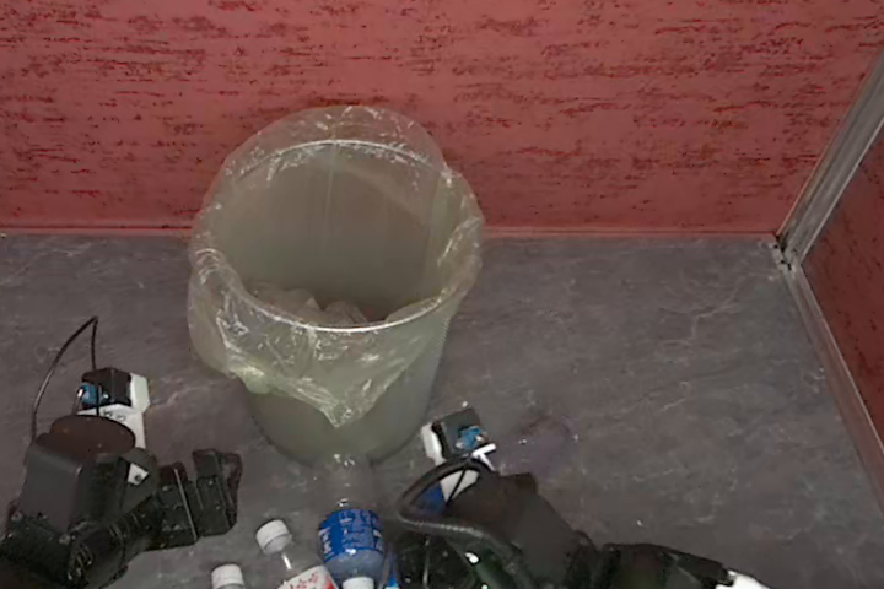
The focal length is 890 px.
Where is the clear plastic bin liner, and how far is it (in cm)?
(328, 239), 102.4 cm
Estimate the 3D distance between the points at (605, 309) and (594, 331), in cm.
4.2
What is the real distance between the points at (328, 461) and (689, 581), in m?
0.48
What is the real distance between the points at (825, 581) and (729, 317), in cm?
35.7
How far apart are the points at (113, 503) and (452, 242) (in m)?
0.42
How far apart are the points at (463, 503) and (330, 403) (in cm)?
24.7
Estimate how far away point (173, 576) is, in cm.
93.0
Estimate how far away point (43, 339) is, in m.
1.13
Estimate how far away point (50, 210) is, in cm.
124.6
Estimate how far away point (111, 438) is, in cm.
60.1
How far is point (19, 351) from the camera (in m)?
1.12
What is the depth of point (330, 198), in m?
0.98
